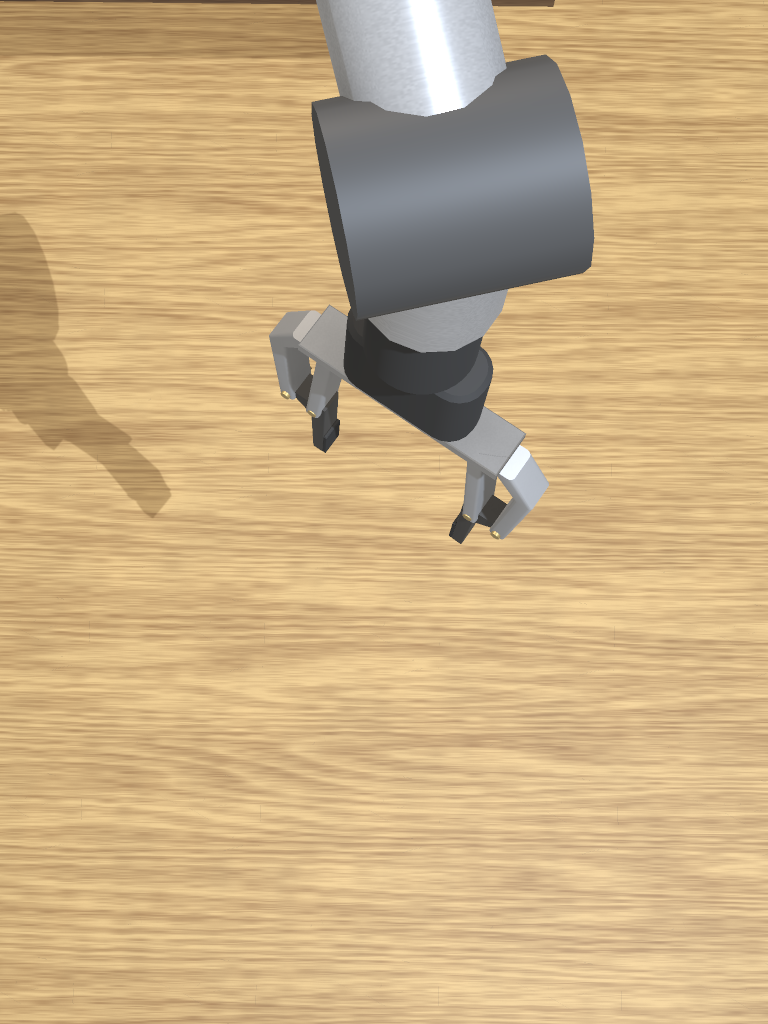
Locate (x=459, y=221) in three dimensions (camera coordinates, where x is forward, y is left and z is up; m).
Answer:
(0.513, -0.023, 0.087)

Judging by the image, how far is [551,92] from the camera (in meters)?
0.516

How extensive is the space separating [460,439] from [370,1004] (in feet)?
3.563

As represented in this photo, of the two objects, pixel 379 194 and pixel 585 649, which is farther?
pixel 585 649

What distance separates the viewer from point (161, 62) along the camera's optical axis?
186.3 centimetres

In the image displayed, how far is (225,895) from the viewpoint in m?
1.681

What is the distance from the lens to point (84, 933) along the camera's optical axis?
5.488 feet

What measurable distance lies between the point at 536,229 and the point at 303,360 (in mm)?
260

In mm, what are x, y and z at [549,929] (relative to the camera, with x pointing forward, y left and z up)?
(1675, -162, -409)

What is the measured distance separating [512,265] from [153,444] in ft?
4.189

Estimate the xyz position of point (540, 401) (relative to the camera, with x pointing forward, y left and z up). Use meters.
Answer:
(1.786, -0.163, 0.115)

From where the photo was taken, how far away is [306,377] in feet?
2.568

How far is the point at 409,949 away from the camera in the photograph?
1671mm

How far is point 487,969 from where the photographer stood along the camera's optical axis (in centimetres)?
166.7

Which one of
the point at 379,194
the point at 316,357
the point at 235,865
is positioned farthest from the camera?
the point at 235,865

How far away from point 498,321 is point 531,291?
4.9 centimetres

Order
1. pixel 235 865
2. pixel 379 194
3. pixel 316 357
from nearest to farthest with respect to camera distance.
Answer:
pixel 379 194, pixel 316 357, pixel 235 865

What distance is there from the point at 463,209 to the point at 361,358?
0.167 meters

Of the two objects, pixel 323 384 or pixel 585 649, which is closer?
pixel 323 384

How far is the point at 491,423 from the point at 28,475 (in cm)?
114.0

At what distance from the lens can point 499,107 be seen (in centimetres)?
51.4

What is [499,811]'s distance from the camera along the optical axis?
1.699 m
